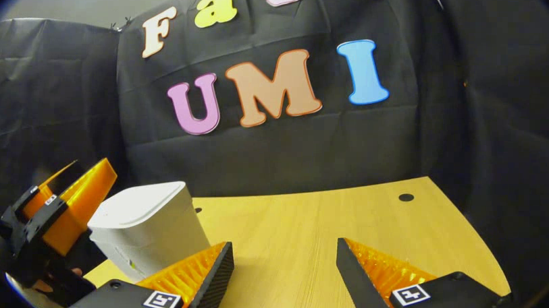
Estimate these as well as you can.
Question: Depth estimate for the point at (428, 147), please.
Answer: 28.1 inches

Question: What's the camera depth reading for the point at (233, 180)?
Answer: 38.4 inches

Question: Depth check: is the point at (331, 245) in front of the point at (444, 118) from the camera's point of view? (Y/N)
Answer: Y

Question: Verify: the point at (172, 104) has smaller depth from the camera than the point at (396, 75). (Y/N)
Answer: N

